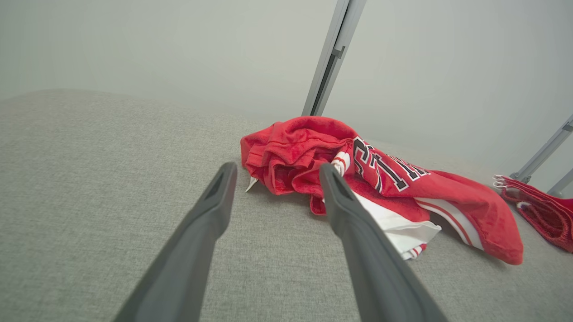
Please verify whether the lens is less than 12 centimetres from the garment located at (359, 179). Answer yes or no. no
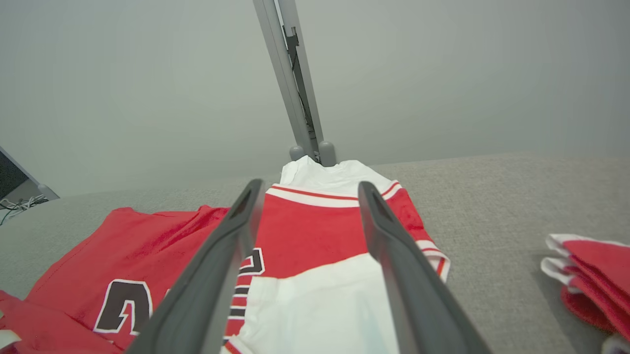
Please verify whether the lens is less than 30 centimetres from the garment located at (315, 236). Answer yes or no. yes
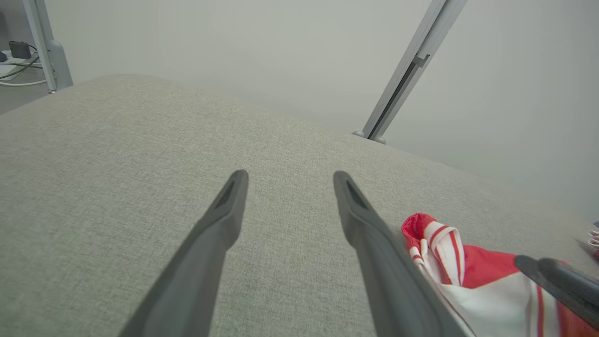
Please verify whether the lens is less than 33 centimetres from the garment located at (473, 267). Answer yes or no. yes
